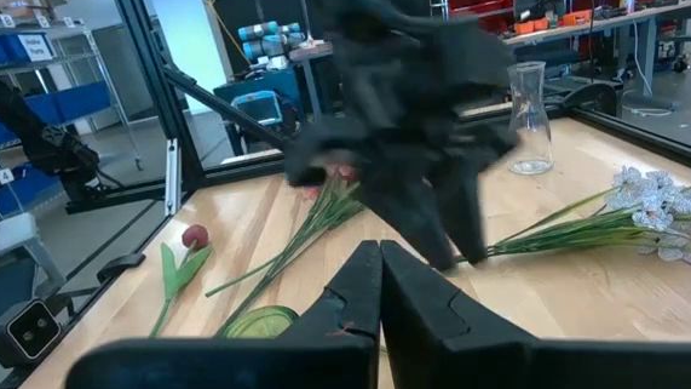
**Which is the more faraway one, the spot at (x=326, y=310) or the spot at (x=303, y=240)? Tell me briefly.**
The farther one is the spot at (x=303, y=240).

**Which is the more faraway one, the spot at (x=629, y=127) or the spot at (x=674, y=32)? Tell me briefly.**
The farther one is the spot at (x=674, y=32).

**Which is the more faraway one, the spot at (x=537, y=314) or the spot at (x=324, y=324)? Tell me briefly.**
The farther one is the spot at (x=537, y=314).

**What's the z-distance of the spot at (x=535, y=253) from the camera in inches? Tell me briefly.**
Maybe 15.1 inches.

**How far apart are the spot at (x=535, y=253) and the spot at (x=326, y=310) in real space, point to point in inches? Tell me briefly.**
Around 14.7 inches.

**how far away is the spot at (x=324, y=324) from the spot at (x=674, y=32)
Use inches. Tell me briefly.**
About 170.3 inches apart.

